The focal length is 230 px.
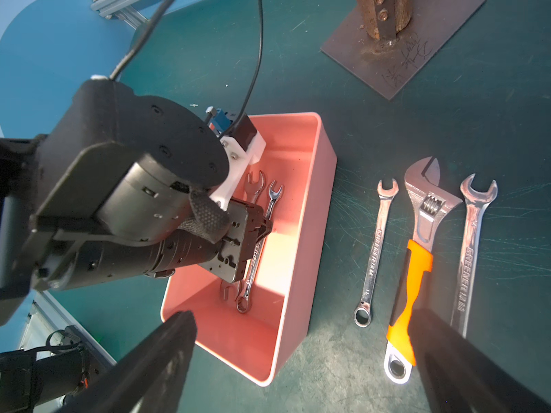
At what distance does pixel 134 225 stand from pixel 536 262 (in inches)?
12.05

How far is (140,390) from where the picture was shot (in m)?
0.071

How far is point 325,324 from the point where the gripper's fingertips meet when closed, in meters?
0.191

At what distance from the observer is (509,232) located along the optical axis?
193mm

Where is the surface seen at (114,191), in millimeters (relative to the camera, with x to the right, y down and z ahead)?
(-81, -7, 125)

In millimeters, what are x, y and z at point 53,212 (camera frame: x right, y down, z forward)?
(-104, 3, 120)

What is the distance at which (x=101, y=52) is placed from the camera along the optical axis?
0.682 metres

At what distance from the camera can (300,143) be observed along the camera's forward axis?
29.3cm

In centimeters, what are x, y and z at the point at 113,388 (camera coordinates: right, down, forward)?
(-4.0, 4.3, 6.3)

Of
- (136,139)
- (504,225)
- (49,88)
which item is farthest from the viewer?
(49,88)

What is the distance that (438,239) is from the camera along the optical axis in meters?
0.221

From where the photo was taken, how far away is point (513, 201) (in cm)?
19.5

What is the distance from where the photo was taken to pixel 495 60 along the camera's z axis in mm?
222

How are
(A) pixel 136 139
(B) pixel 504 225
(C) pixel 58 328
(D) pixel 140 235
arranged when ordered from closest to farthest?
(A) pixel 136 139 → (D) pixel 140 235 → (B) pixel 504 225 → (C) pixel 58 328

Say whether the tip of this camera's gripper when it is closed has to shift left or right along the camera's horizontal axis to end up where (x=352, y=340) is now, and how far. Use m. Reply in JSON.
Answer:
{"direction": "right", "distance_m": 0.075}

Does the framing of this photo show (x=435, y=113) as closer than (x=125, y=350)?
Yes

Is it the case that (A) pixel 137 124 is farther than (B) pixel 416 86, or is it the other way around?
(B) pixel 416 86

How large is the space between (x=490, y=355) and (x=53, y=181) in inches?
12.64

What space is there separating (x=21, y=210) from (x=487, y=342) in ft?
1.080

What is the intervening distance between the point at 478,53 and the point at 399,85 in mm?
82

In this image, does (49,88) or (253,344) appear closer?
(253,344)

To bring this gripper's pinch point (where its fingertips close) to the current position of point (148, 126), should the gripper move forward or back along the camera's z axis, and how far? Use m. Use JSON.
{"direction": "forward", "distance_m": 0.021}

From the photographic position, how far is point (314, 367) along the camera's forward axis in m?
0.261

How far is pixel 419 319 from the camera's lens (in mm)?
87

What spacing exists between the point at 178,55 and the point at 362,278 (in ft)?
1.945

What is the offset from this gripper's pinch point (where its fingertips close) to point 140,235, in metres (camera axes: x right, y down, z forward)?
(-0.086, -0.033, 0.045)

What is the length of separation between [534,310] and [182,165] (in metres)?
0.287
